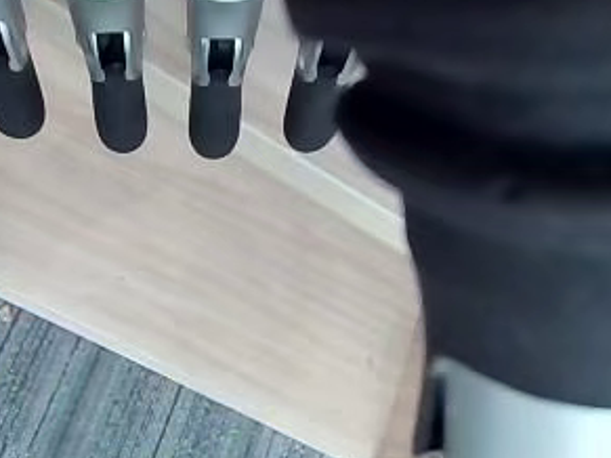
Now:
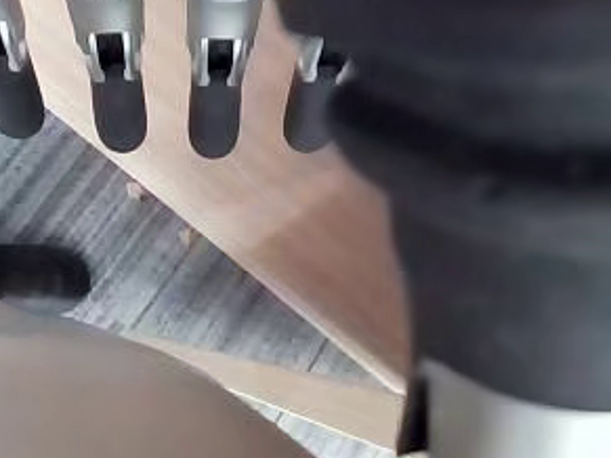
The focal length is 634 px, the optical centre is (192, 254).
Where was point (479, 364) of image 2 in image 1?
on the gripper
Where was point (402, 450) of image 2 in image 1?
on the gripper
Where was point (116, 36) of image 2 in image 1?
on the gripper
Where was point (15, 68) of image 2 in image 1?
on the gripper
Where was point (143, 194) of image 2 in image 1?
out of view
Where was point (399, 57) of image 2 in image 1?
on the gripper
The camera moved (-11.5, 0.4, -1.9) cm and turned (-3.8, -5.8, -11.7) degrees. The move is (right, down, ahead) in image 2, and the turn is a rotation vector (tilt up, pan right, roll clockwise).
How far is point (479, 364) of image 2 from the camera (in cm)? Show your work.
Same point in image 1: it moves with the camera, so can't triangulate
Depth ≈ 5.4 cm
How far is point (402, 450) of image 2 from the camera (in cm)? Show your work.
Same point in image 1: it moves with the camera, so can't triangulate
Depth ≈ 6.9 cm
